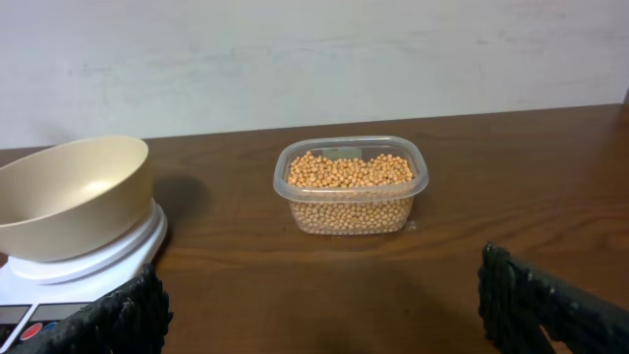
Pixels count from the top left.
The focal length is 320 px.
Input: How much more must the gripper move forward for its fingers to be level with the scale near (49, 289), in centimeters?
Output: Estimated 15.0 cm.
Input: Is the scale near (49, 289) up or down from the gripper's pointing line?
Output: Go down.
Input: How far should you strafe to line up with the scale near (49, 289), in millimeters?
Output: 245 mm left or so.
